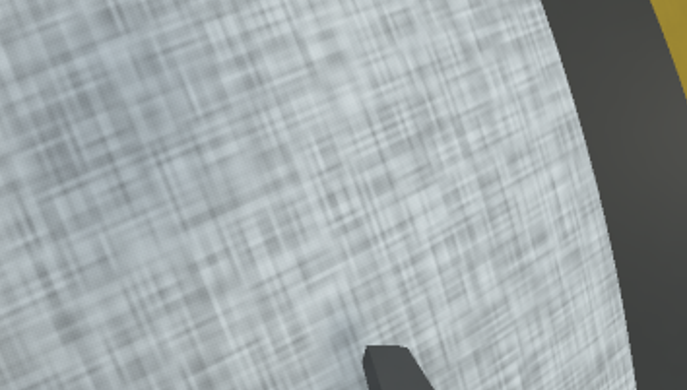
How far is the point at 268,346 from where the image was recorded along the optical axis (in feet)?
0.45

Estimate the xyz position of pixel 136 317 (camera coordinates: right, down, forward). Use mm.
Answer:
(-37, 22, 124)

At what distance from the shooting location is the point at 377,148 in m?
0.15

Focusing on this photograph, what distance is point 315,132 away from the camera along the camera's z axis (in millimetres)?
141

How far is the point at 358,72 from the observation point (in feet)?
0.48

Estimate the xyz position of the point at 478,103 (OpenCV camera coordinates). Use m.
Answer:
(0.031, -0.021, 0.162)

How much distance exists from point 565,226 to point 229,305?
0.09m

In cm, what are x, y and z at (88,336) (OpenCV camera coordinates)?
(-4.5, 2.5, 11.9)

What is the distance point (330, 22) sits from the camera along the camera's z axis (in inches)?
5.65

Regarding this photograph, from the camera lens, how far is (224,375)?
132 millimetres

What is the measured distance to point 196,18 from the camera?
0.425 feet

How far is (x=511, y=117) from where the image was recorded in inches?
6.58

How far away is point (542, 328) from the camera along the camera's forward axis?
17.3cm
